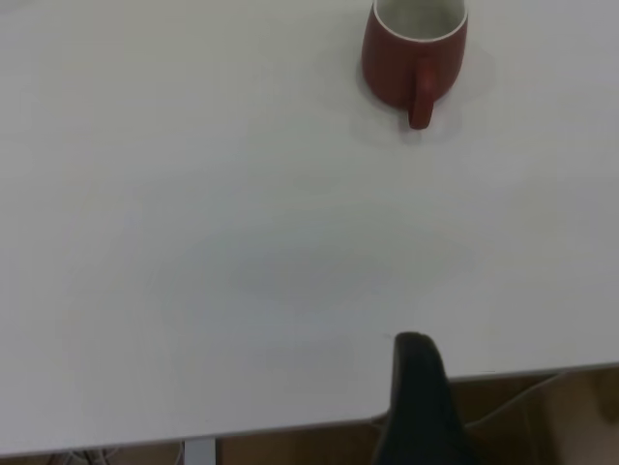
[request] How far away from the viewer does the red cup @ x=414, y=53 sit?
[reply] About 50.0 centimetres from the camera.
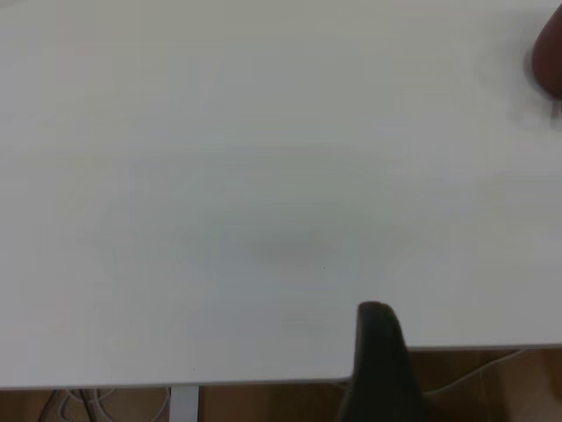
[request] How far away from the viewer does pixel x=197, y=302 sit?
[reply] About 47.9 centimetres from the camera.
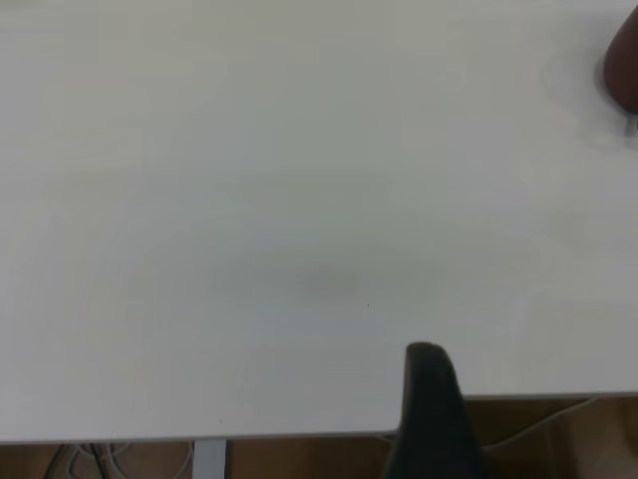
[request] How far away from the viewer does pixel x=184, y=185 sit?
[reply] About 53.7 centimetres from the camera.
